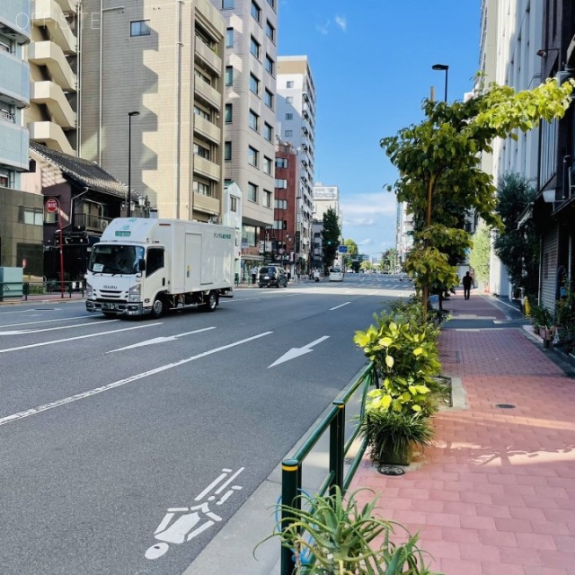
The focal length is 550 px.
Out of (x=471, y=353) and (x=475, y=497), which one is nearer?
(x=475, y=497)

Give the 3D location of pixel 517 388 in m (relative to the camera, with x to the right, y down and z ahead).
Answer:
(3.56, 1.56, 8.45)

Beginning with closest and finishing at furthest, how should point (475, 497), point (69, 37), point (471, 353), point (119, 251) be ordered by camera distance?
point (475, 497) < point (471, 353) < point (119, 251) < point (69, 37)

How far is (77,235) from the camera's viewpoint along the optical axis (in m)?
36.8

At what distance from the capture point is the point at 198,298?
20969 mm

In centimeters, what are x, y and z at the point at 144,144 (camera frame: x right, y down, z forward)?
(-1217, -1217, 4641)

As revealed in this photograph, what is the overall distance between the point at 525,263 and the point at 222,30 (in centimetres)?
4141

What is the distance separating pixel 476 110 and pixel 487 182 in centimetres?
109

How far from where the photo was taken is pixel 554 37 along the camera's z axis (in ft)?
55.2

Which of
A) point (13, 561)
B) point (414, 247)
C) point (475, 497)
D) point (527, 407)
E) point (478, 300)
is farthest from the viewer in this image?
point (478, 300)

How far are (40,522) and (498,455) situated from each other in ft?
13.3

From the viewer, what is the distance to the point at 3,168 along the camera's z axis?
28.9m

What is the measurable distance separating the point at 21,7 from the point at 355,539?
33610 millimetres

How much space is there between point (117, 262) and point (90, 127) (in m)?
35.2

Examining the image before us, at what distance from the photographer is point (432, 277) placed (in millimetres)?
7969

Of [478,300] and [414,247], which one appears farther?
[478,300]

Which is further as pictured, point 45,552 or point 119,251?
point 119,251

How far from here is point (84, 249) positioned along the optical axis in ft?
123

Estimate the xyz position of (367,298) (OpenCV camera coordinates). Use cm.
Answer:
(487, 69, 3344)

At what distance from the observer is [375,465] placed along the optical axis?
5.06 meters

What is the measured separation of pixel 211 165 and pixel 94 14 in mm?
16222

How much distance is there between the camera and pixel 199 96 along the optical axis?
47.0 m

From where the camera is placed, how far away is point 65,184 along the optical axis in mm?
36688
